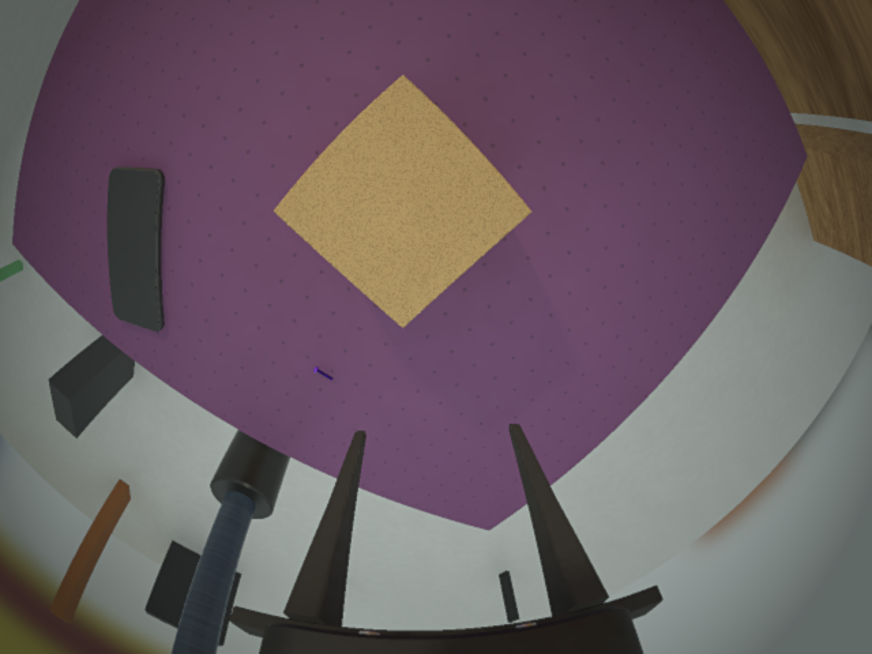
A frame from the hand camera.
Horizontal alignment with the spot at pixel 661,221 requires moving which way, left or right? right
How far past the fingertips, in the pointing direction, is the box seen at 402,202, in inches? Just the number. 2.0
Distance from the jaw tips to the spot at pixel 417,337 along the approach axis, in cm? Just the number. 13.7
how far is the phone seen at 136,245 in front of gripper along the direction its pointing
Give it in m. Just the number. 0.117
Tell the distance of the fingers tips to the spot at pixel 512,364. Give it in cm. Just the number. 16.6
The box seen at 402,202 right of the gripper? no
